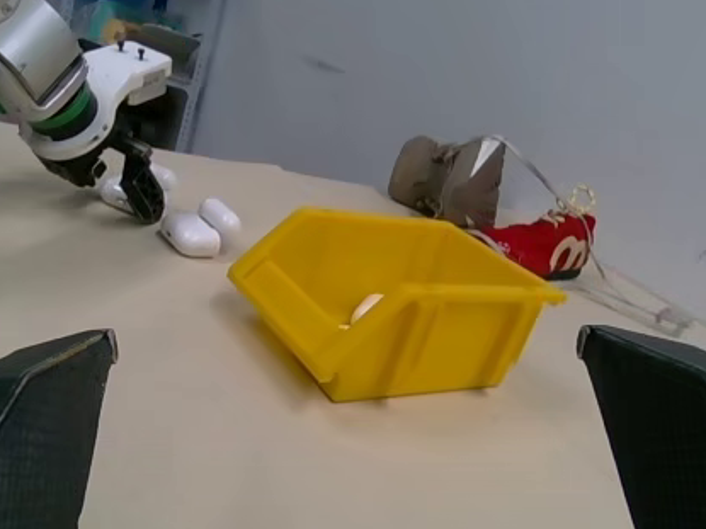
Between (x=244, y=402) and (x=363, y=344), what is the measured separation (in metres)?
0.07

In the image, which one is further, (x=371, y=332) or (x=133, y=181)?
(x=133, y=181)

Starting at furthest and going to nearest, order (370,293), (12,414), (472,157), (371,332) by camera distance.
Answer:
1. (472,157)
2. (370,293)
3. (371,332)
4. (12,414)

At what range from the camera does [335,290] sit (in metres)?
0.47

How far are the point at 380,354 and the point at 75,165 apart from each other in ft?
0.93

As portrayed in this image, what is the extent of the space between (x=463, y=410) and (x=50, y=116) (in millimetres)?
334

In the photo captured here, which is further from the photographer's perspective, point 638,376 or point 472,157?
point 472,157

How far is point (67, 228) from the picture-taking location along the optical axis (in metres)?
0.47

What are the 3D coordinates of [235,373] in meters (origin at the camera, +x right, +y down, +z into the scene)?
(-0.068, 0.063, 0.377)

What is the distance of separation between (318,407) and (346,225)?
0.13 metres

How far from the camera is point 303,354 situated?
0.37 meters

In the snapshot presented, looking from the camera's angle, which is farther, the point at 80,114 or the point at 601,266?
the point at 601,266

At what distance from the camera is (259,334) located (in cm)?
42.7

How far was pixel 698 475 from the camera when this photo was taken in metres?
0.07

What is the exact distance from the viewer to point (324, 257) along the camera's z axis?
0.45 meters

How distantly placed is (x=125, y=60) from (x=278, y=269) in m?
0.22

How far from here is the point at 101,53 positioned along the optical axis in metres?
0.49

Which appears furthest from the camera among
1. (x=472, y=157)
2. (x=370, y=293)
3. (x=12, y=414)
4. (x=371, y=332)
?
(x=472, y=157)

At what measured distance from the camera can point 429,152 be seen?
83.0 cm

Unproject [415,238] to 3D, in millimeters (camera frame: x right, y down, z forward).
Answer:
(46, -18, 496)

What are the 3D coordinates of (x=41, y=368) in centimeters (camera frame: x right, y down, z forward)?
(-3.6, 1.2, 7.3)

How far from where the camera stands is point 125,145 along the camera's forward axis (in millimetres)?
493
